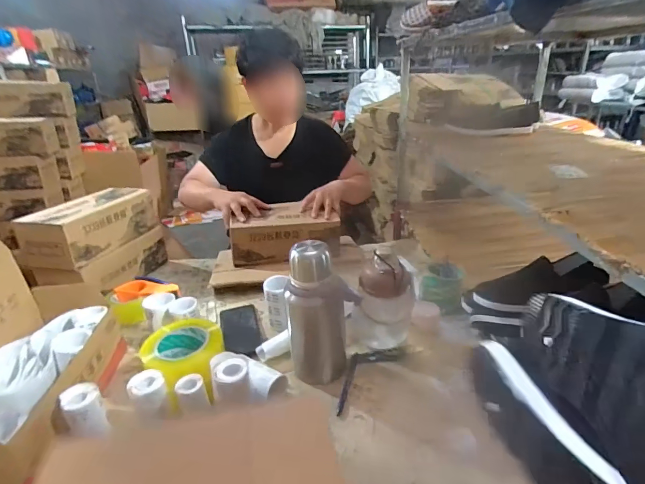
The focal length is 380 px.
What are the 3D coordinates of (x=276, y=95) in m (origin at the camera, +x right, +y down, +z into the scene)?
(-0.144, -0.464, 1.217)

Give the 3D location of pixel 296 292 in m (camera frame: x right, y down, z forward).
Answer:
(-0.039, 0.080, 0.612)

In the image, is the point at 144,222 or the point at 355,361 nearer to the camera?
the point at 355,361

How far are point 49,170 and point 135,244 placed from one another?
2.149 feet

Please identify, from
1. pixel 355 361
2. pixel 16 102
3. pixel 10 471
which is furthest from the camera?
pixel 16 102

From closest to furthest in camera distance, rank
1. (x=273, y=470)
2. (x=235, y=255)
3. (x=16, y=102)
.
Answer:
(x=273, y=470)
(x=235, y=255)
(x=16, y=102)

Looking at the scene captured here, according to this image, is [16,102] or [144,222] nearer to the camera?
[144,222]

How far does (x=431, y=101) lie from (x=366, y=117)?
0.78 meters

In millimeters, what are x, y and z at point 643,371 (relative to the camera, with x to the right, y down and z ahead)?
(191, 77, 216)

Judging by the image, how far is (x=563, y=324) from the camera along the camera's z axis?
0.29 meters

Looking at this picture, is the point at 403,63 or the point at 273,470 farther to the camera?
the point at 403,63

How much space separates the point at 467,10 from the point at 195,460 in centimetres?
97.7

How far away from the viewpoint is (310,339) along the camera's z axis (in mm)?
645

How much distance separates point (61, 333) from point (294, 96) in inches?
35.91

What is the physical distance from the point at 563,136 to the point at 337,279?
0.90 metres

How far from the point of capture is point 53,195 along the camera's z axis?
149.3 cm

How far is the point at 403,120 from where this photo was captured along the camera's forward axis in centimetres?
139.5

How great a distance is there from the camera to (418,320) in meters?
0.78

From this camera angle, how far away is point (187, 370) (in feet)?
1.95

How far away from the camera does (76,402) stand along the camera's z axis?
0.54m

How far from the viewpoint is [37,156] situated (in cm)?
139.0

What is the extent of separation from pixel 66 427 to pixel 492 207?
1332 mm

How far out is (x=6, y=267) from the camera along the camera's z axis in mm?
666
